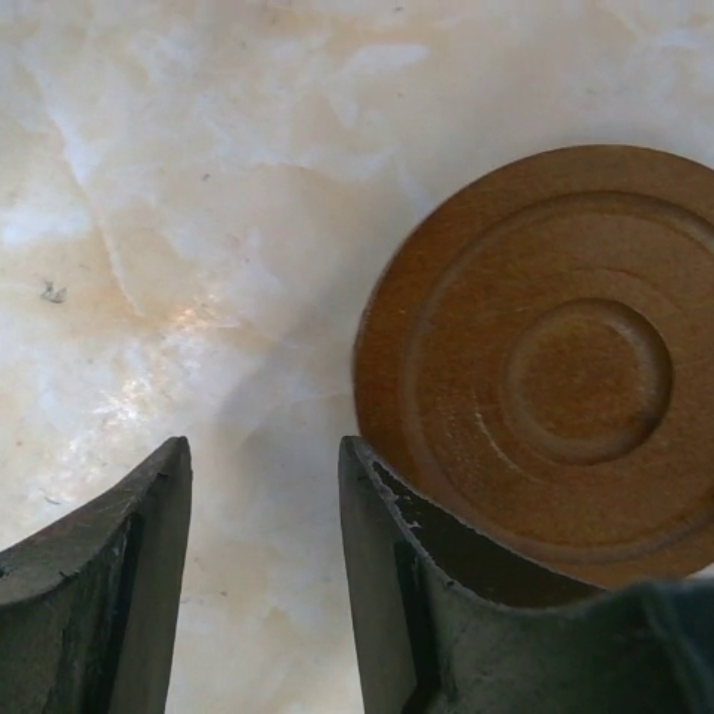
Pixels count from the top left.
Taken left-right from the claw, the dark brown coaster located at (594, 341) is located 79 mm to the right.
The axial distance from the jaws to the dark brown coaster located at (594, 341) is 22 mm.
